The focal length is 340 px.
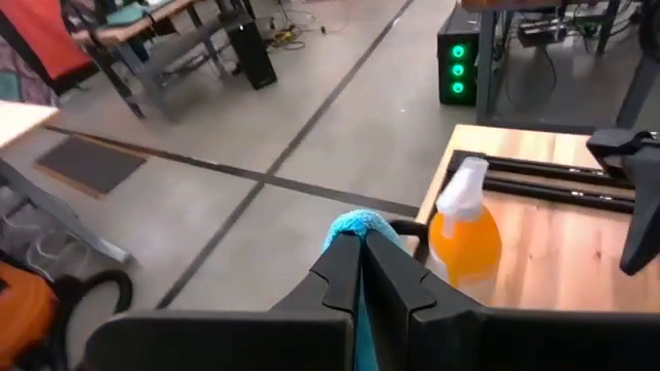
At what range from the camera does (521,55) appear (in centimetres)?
232.9

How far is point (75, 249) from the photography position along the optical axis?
2.205m

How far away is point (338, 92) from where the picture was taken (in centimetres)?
287.0

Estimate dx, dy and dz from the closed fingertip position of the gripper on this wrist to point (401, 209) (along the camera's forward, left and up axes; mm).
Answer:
(1685, -362, -96)

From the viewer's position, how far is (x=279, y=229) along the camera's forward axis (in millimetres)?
1891

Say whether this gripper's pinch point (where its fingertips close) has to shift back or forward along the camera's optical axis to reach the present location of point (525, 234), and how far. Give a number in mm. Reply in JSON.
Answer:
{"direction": "forward", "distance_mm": 432}

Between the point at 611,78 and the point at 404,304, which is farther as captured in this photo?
the point at 611,78

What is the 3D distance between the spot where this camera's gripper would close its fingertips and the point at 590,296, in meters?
0.502

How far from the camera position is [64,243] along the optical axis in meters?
2.263

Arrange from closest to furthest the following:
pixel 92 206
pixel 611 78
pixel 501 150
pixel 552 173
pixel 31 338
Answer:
pixel 552 173
pixel 501 150
pixel 31 338
pixel 611 78
pixel 92 206

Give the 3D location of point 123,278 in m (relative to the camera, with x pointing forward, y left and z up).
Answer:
(1.864, 1.177, -0.509)

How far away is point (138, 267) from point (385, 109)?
1.942 m

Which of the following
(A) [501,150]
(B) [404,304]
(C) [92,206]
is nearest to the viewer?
(B) [404,304]

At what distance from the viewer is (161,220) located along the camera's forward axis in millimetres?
2224

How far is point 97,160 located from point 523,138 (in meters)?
3.473

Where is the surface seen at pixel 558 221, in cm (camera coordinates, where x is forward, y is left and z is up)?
(54.2, -37.0, -5.4)

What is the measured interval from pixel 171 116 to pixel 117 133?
60.5 cm

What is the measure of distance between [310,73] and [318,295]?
3396 millimetres

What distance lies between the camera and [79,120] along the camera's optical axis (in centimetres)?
382.8

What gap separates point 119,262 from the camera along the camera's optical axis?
2.028 meters

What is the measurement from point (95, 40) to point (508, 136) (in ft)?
11.077

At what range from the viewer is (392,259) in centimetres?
8.1

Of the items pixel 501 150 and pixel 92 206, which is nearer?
pixel 501 150

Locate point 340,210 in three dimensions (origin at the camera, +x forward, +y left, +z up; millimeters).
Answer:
(1879, -48, -125)

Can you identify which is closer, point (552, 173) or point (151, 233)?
point (552, 173)

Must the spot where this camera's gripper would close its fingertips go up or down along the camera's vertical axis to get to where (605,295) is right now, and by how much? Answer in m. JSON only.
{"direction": "down", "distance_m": 0.126}

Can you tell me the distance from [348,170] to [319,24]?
2.888 meters
